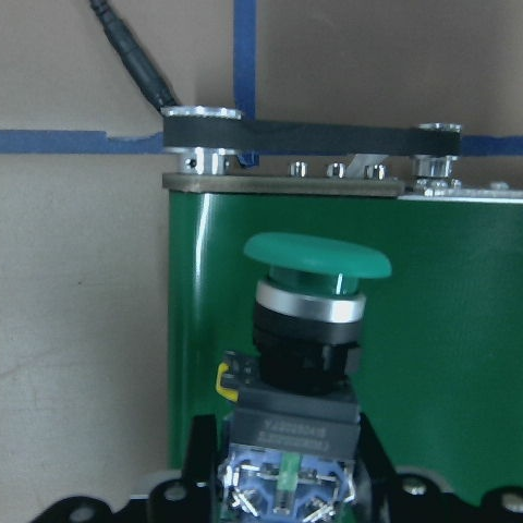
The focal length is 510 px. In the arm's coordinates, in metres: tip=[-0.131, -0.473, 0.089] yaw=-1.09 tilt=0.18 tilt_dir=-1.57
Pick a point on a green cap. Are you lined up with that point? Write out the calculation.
Green cap: pixel (306, 264)
Where the gripper would land: (277, 444)
Error right in the image ≈ 0.006 m
Error up in the image ≈ 0.060 m
Image right, in the arm's axes = (cos(yaw), sin(yaw)) = (cos(-1.09), sin(-1.09)) = (0.462, -0.887)
Image up, in the arm's axes = (-sin(yaw), cos(yaw)) = (0.887, 0.462)
Move = error right * image right + error up * image up = 0.006 * (0.462, -0.887) + 0.060 * (0.887, 0.462) = (0.056, 0.022) m
New position = tip + move = (-0.131, -0.473) + (0.056, 0.022) = (-0.075, -0.451) m
Distance to move = sqrt(0.056^2 + 0.022^2) = 0.060 m
Lined up (within 0.02 m)? 0.060 >= 0.02, so no
